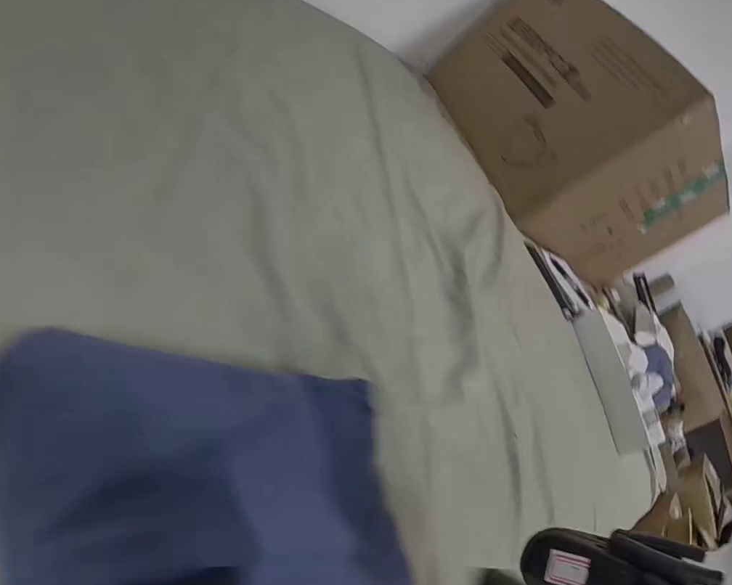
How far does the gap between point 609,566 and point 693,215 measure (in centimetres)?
108.0

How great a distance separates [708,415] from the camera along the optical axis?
1.24 metres

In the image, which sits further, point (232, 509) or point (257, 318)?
point (257, 318)

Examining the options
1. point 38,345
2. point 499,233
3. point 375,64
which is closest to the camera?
point 38,345

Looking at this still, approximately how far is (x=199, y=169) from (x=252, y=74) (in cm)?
21.8

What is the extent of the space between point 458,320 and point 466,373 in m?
0.06

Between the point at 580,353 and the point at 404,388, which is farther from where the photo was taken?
the point at 580,353

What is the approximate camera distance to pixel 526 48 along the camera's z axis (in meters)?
0.86

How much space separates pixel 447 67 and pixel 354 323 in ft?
3.32

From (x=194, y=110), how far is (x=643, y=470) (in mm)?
976

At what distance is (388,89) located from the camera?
2.420 ft

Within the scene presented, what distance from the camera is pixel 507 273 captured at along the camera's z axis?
0.60 m

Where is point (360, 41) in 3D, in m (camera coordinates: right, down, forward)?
(-0.010, -0.588, 0.864)

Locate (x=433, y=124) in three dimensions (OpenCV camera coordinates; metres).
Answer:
(0.132, -0.344, 0.798)

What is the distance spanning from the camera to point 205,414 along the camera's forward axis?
18.9 centimetres

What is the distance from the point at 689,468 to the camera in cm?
125.7

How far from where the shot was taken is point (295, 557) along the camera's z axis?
0.576 ft

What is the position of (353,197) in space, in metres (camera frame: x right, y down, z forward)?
(-0.012, -0.096, 0.414)

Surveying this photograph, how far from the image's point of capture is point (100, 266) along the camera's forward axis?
203 mm

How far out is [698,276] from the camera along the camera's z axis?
2.25 m

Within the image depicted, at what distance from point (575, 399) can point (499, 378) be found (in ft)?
0.78

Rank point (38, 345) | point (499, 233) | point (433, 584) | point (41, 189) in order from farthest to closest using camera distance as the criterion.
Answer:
point (499, 233)
point (433, 584)
point (41, 189)
point (38, 345)
